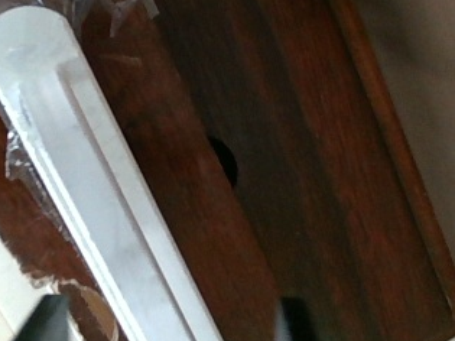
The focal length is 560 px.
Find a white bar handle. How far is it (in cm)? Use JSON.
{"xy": [101, 191], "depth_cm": 18.5}
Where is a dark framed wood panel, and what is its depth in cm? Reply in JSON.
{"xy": [318, 90], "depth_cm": 32.6}
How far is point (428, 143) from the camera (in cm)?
31.9
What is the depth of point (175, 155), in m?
0.23
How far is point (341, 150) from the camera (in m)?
0.34
